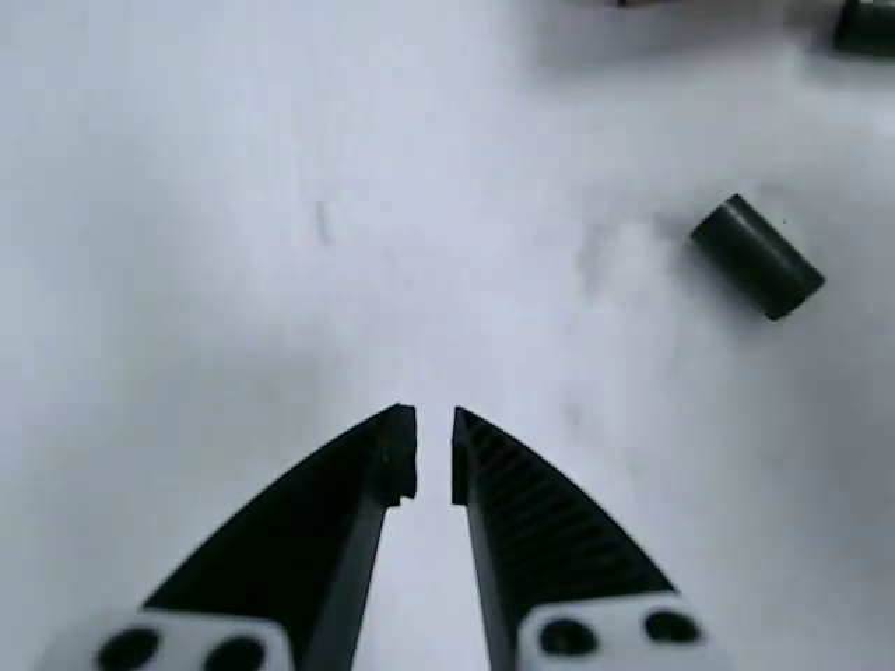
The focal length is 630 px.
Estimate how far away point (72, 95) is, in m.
0.25
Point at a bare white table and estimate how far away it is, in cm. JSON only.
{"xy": [210, 208], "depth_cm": 22.8}
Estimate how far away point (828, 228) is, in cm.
18.5
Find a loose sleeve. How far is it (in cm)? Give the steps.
Position in the image: (758, 256)
Edges: (711, 213), (801, 303)
Span in the image = √((801 − 711)² + (303 − 213)²) = 127 px
Physical span ≈ 3.4 cm
Distance from the camera = focal length × physical span ÷ span in the image = 630 × 3.4 ÷ 127 = 16.9 cm
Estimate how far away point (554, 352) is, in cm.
19.7
